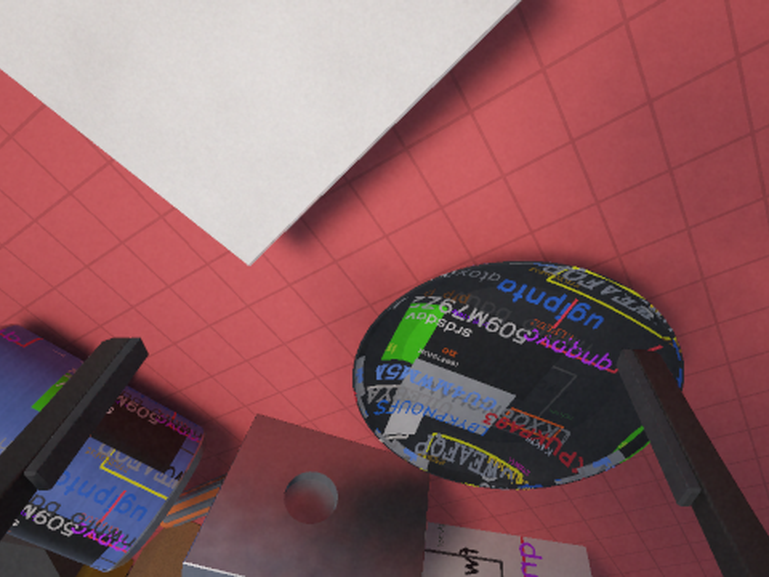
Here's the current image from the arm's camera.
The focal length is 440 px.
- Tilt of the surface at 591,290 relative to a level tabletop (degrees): 31°
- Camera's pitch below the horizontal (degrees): 54°
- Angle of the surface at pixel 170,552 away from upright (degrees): 1°
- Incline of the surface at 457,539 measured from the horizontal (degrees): 90°
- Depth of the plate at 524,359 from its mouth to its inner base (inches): 0.6 inches
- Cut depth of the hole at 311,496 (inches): 0.3 inches
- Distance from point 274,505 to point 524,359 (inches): 5.4 inches
